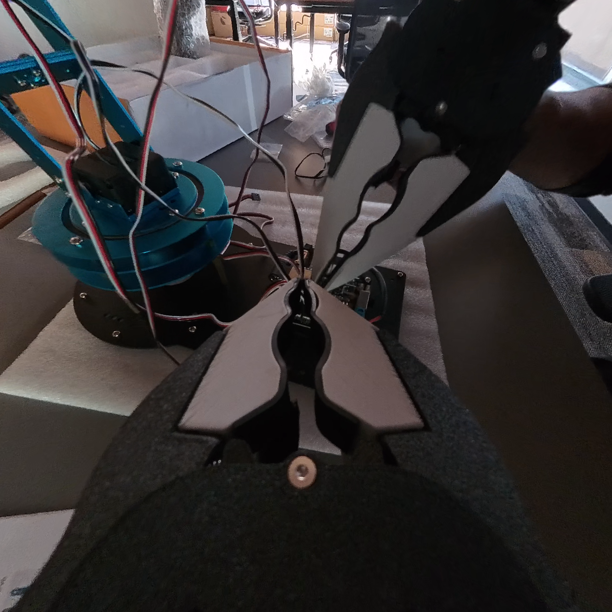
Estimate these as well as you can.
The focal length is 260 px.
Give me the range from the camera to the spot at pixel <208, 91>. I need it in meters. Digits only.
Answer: 0.350
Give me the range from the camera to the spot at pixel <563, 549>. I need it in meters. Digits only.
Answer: 0.138
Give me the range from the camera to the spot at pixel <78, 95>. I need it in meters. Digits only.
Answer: 0.154
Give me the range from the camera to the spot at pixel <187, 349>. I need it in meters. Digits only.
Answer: 0.197
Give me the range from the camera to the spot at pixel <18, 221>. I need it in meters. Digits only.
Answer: 0.291
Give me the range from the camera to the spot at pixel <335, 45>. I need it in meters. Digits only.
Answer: 3.679
